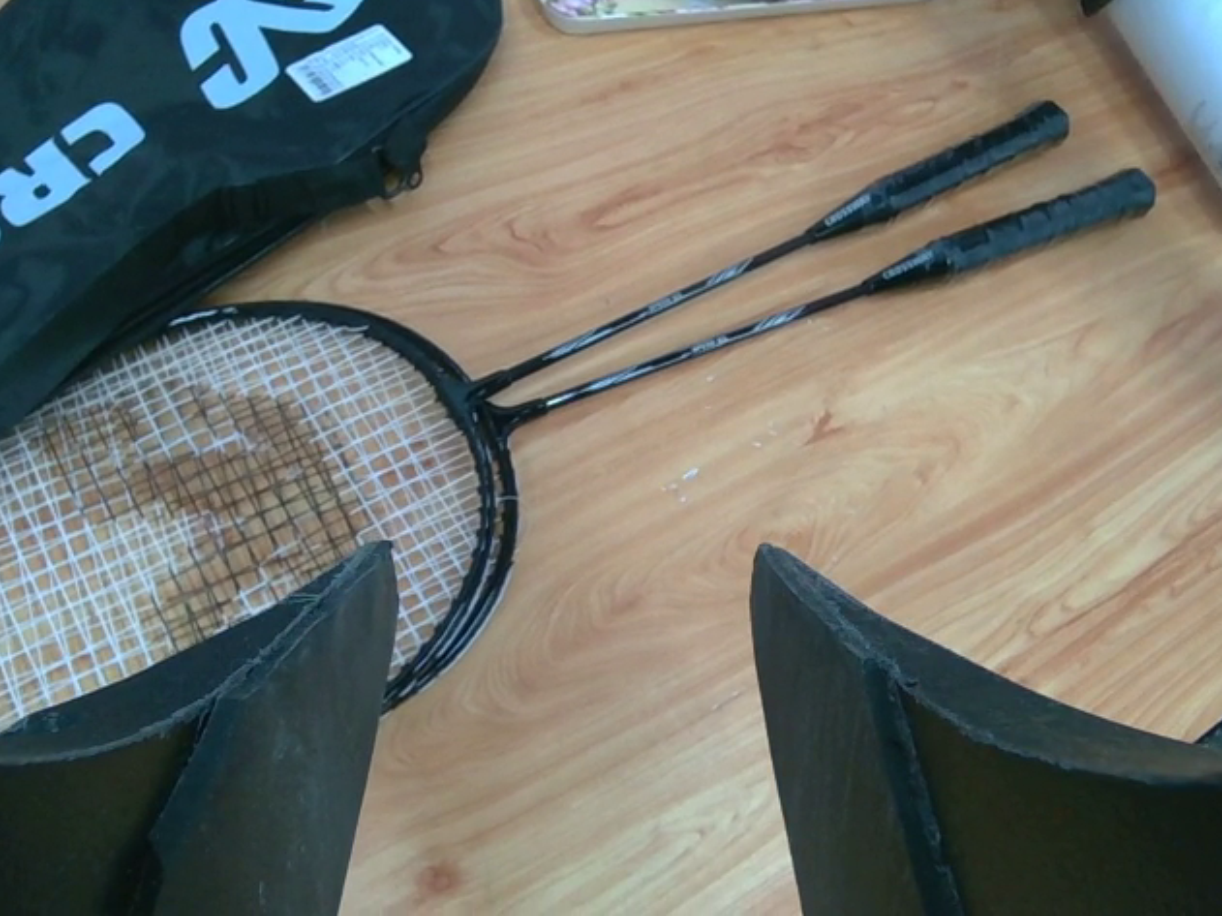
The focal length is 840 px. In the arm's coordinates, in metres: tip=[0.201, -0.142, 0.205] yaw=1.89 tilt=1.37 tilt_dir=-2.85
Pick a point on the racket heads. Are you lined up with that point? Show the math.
Racket heads: at (171, 498)
Spot straight below the gripper: (515, 736)
Offset right in the image ~ -0.145 m
Offset up in the image ~ 0.088 m
Image right, in the arm's axes = (cos(yaw), sin(yaw)) = (cos(1.89), sin(1.89)) = (-0.314, 0.949)
Image up, in the arm's axes = (-sin(yaw), cos(yaw)) = (-0.949, -0.314)
Move = offset right * image right + offset up * image up = -0.145 * (-0.314, 0.949) + 0.088 * (-0.949, -0.314) = (-0.038, -0.165) m
Target = tip + move = (0.201, -0.142) + (-0.038, -0.165) = (0.163, -0.307) m
Distance to move = sqrt((-0.038)**2 + (-0.165)**2) = 0.169 m
Lined up (within 0.02 m)? 0.169 >= 0.02, so no
